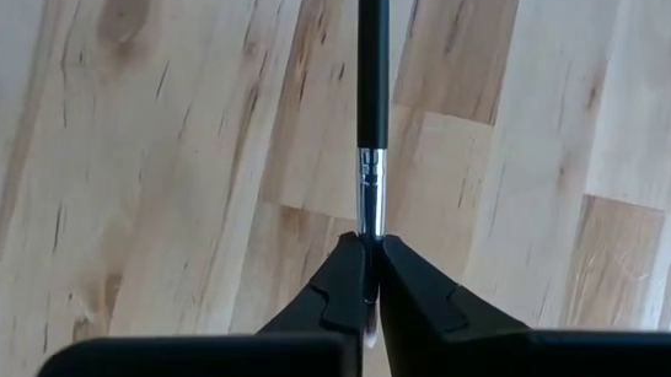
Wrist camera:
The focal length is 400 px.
<question>Say whether the silvery ferrule seen at x=369, y=190 sits closer to the lens than the surface at x=562, y=23 does. Answer in JSON.</question>
<answer>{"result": true}</answer>
<question>Q: distance between the surface at x=405, y=177 and the silvery ferrule seen at x=369, y=190, in centimetres? No need to be exact. Answer in JSON.</question>
<answer>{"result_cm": 7}</answer>
<question>Is it more than 30 cm from the camera to the surface at x=435, y=151? Answer in JSON.</question>
<answer>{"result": false}</answer>
